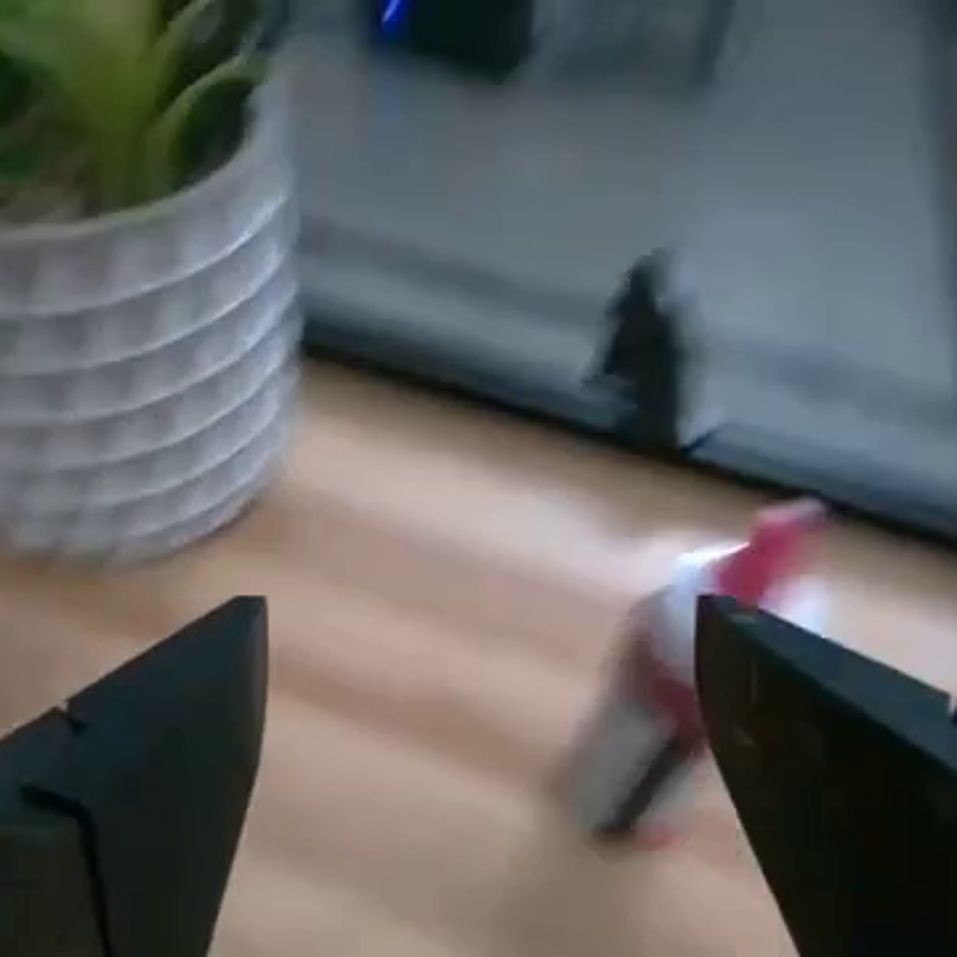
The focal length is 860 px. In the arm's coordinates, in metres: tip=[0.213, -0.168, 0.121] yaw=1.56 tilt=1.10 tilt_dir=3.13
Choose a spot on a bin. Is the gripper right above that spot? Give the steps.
Bin: at (65, 317)
Going straight down, the gripper lands at: (448, 937)
Error right in the image ~ -0.092 m
Error up in the image ~ 0.104 m
Image right, in the arm's axes = (cos(yaw), sin(yaw)) = (cos(1.56), sin(1.56)) = (0.011, 1.000)
Image up, in the arm's axes = (-sin(yaw), cos(yaw)) = (-1.000, 0.011)
Move = error right * image right + error up * image up = -0.092 * (0.011, 1.000) + 0.104 * (-1.000, 0.011) = (-0.105, -0.091) m
Target = tip + move = (0.213, -0.168) + (-0.105, -0.091) = (0.108, -0.259) m
Distance to move = sqrt((-0.105)**2 + (-0.091)**2) = 0.139 m
Lined up (within 0.02 m)? 0.139 >= 0.02, so no
